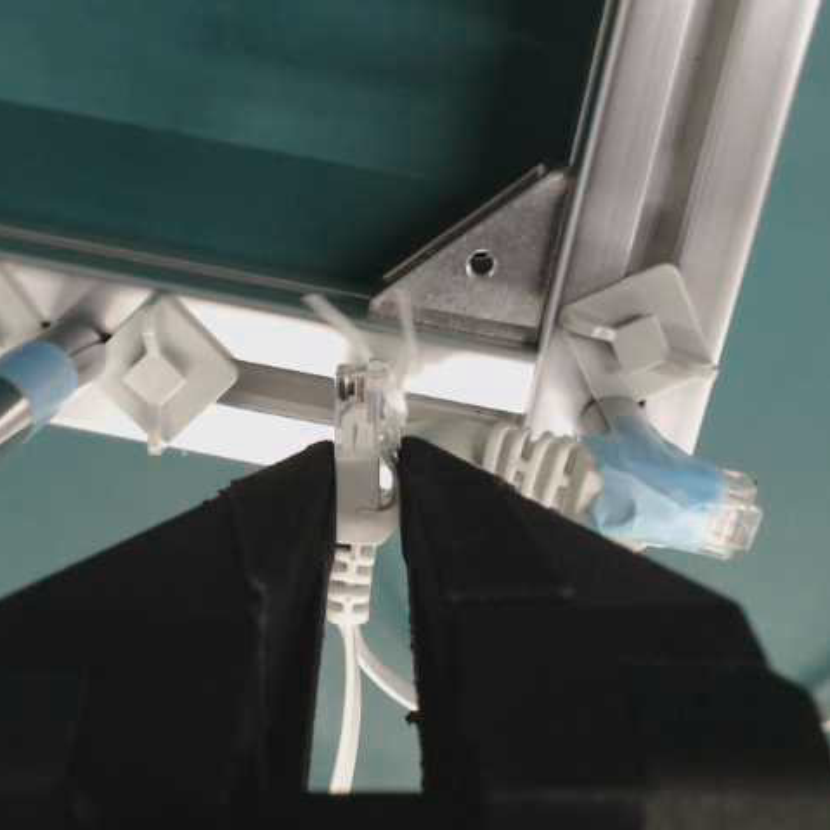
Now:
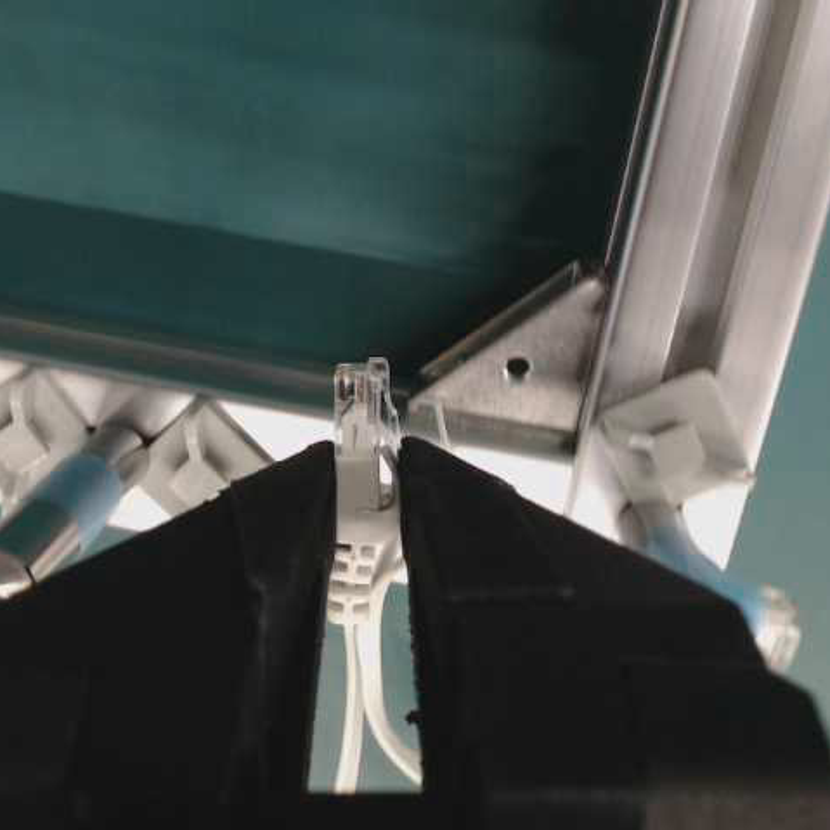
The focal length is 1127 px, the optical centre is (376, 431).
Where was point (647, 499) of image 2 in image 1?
[610, 394]
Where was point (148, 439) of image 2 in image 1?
[105, 335]
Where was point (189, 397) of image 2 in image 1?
[148, 292]
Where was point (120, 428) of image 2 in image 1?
[76, 323]
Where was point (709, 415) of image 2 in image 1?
[672, 307]
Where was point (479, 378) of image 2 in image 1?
[441, 275]
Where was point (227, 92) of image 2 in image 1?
out of view
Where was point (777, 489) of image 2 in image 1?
[739, 402]
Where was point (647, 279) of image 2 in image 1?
[611, 169]
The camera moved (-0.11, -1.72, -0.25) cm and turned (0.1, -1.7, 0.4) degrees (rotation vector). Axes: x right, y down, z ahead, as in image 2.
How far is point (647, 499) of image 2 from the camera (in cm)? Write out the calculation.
In image 1: (610, 394)
Lens distortion: small
Without the rotation = (610, 394) rotated by (-0.1, 1.7, -0.4) degrees = (645, 394)
Parallax in y = 394 - 499 = -105 px
Pixels from centre = 394 - 431 = -37 px
Depth = (focal length * move down - pixels from centre * move ahead) / parallax = (1127 * (-1.72) - (-37) * (-0.25)) / (-105) = (-1938.44 - 9.25) / (-105) = -1947.69 / (-105) = 18.5 cm
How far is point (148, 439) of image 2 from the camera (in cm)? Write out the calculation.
In image 1: (105, 335)
Lens distortion: small
Without the rotation = (105, 335) rotated by (-0.1, 1.7, -0.4) degrees = (140, 339)
Parallax in y = 339 - 439 = -100 px
Pixels from centre = 339 - 431 = -92 px
Depth = (focal length * move down - pixels from centre * move ahead) / parallax = (1127 * (-1.72) - (-92) * (-0.25)) / (-100) = (-1938.44 - 23) / (-100) = -1961.44 / (-100) = 19.6 cm
